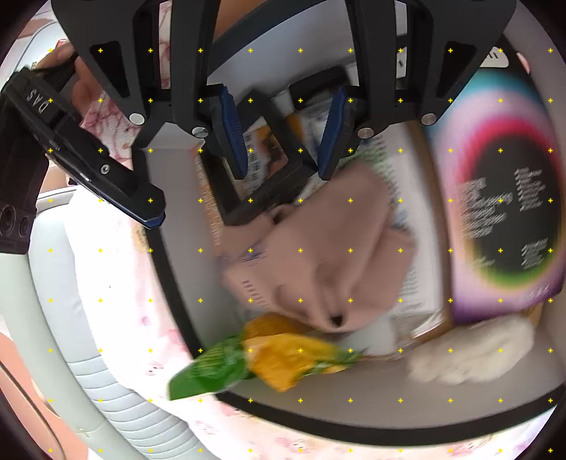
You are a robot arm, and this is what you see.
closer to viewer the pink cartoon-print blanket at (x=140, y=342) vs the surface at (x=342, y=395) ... the surface at (x=342, y=395)
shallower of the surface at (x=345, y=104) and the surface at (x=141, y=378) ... the surface at (x=345, y=104)
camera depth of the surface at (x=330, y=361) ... 12 cm
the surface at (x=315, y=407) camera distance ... 10 cm
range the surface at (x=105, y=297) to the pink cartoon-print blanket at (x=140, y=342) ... 11 cm
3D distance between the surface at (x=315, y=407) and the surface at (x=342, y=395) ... 2 cm
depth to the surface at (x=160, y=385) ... 30 cm
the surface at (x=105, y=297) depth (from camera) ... 29 cm
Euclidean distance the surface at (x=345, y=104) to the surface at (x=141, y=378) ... 54 cm
